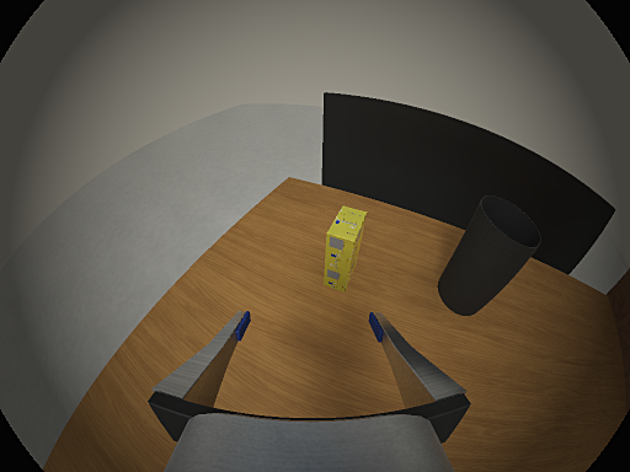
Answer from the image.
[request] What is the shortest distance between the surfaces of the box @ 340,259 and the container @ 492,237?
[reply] 6 in
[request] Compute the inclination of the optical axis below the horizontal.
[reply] 44 deg
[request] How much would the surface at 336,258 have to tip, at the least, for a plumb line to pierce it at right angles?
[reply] 90 deg
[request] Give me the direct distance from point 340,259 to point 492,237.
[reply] 8 in
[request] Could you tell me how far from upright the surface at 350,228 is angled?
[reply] 90 deg
